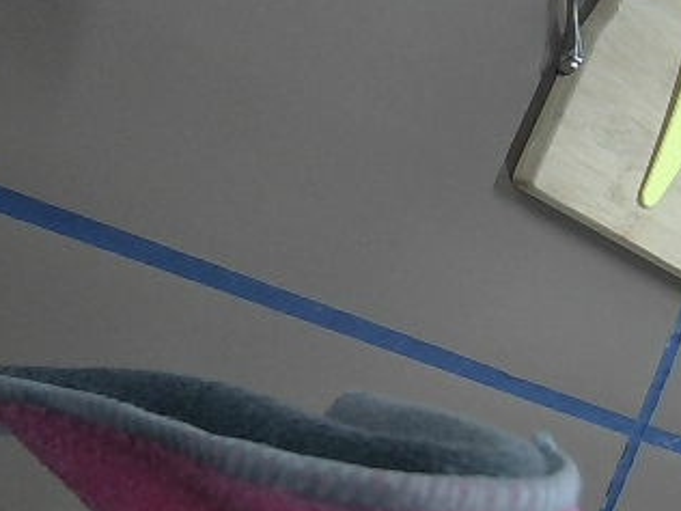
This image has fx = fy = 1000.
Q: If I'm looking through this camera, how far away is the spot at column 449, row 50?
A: 45.6 cm
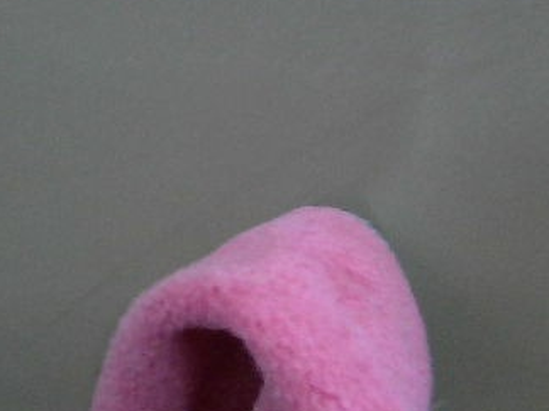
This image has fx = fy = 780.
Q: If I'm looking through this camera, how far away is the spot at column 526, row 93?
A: 20.7 cm
